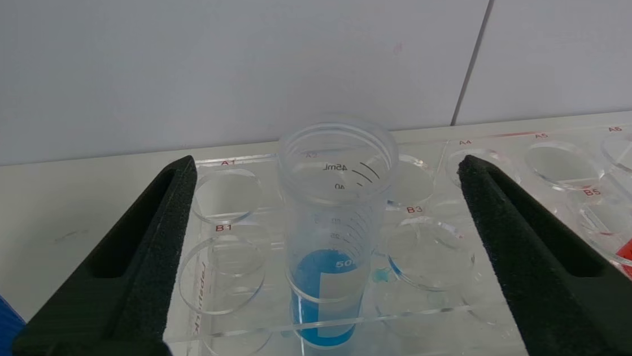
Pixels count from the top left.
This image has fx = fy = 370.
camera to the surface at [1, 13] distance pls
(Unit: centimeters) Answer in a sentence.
The camera sees the surface at [1, 13] at a depth of 19.4 cm.
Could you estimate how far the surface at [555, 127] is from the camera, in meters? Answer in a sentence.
The range from the camera to the surface at [555, 127] is 0.310 m.
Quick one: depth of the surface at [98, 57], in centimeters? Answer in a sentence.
Along the camera's viewing axis, the surface at [98, 57] is 21.9 cm out.
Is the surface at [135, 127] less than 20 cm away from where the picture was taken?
No.
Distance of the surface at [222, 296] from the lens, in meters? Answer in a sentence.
Looking through the camera, the surface at [222, 296] is about 0.189 m away.
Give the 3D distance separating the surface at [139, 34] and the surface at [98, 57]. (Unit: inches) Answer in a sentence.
As the crow flies, the surface at [139, 34] to the surface at [98, 57] is 1.3 in.
